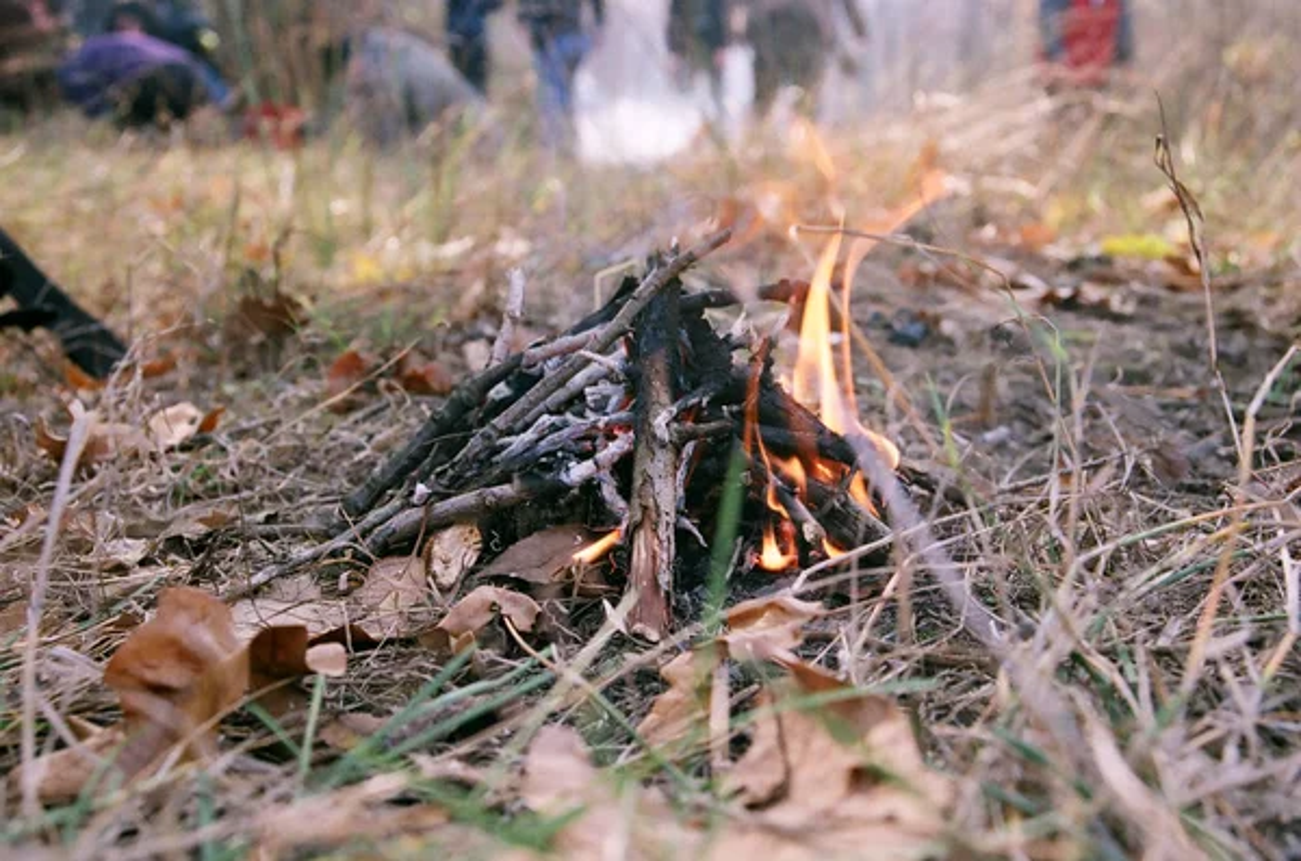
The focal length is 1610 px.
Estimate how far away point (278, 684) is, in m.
0.702
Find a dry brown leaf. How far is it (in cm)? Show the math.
Pixel: (200, 673)
Endpoints: (122, 705), (341, 647)
Apparent span = √((341 − 122)² + (705 − 647)²) = 227 px
Actual span ≈ 9.6 cm
Distance from the camera = focal length × actual span / apparent span = 1610 × 9.6 / 227 = 68.1 cm
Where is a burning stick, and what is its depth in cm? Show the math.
Pixel: (655, 469)
Endpoints: (647, 638), (668, 287)
Apparent span = √((668 − 647)² + (638 − 287)²) = 352 px
Actual span ≈ 17.6 cm
Distance from the camera = focal length × actual span / apparent span = 1610 × 17.6 / 352 = 80.5 cm
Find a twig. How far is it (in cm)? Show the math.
Pixel: (42, 588)
Endpoints: (24, 814), (72, 402)
Apparent span = √((72 − 24)² + (814 − 402)²) = 415 px
Actual span ≈ 18.1 cm
Distance from the camera = focal length × actual span / apparent span = 1610 × 18.1 / 415 = 70.2 cm
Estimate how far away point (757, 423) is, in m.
0.865
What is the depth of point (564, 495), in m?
0.853
